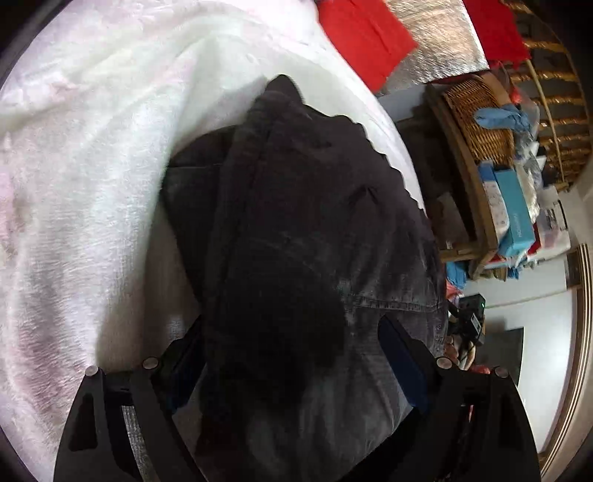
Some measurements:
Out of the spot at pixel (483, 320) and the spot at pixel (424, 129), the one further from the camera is the spot at pixel (424, 129).
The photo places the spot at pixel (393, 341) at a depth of 3.7 inches.
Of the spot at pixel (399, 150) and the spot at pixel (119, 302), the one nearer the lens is the spot at pixel (119, 302).
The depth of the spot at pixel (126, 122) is 3.0 inches.
